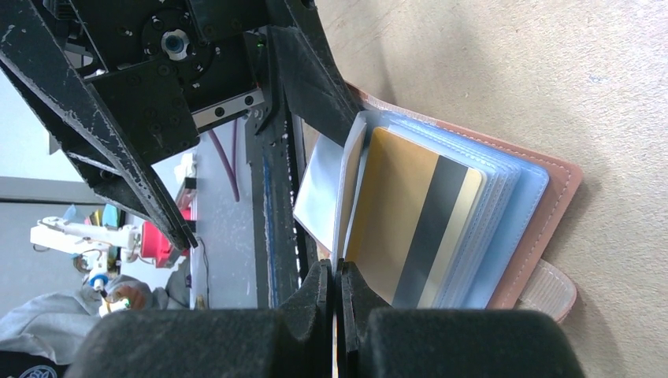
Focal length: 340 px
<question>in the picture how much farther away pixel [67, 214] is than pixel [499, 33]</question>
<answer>Around 238.7 centimetres</answer>
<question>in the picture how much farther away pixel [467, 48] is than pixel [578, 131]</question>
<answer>Around 4.9 centimetres</answer>
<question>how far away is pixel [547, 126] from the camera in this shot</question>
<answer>Around 14.5 centimetres</answer>
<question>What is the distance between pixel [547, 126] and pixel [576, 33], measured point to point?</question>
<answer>Around 3.8 centimetres</answer>
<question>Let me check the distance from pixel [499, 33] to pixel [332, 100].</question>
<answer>Around 9.0 centimetres</answer>
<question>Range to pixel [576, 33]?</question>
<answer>Around 13.8 centimetres</answer>
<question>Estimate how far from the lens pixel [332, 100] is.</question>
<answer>Around 16.5 centimetres</answer>
